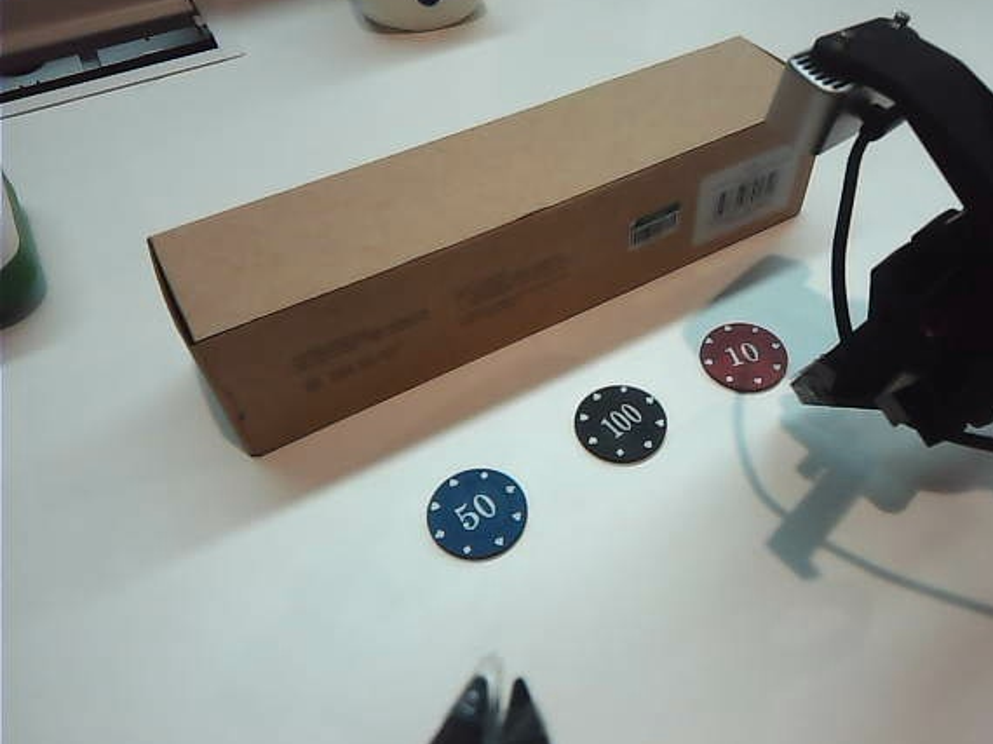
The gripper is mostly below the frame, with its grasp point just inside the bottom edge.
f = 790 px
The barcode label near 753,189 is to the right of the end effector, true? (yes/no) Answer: Yes.
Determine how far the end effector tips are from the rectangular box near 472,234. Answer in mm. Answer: 229 mm.
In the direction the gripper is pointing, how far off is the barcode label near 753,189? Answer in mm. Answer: 310 mm.
